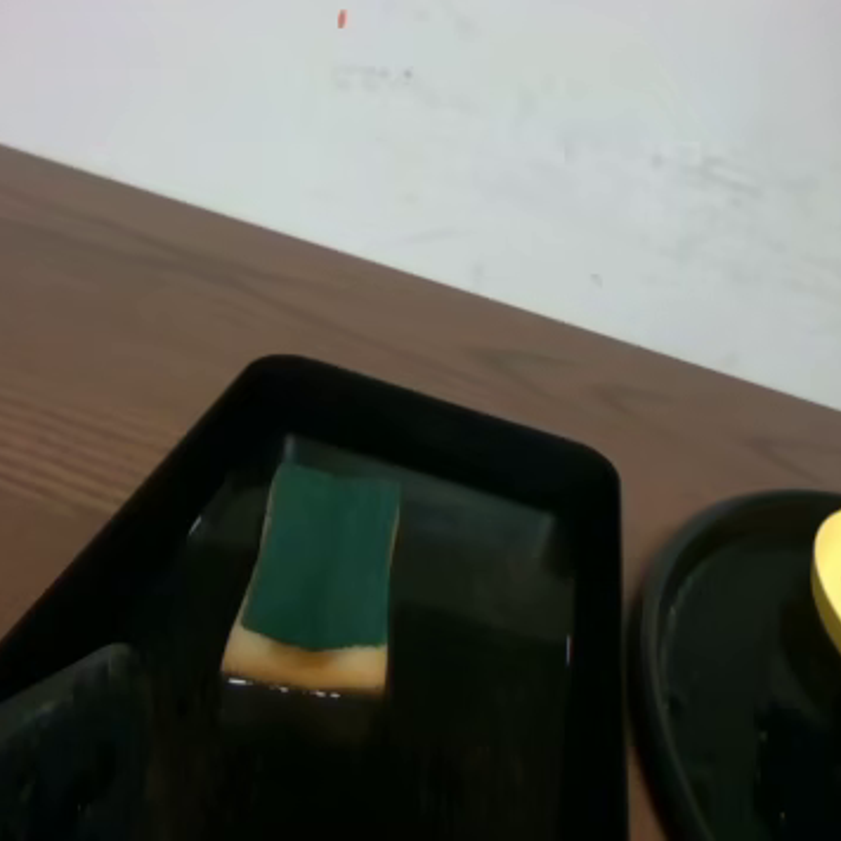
Q: How far is the sponge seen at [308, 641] in front of your fingers, counting only the gripper's forward direction? Write numbers in words.
A: five inches
Q: In the wrist-mounted camera's picture, how far above or below the tool's aim does the rectangular black tray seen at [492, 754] appear? Write numbers in words.
A: down six inches
Q: Given the gripper's current pointing direction, how far ahead of the fingertips is the rectangular black tray? Write numbers in words.
A: five inches
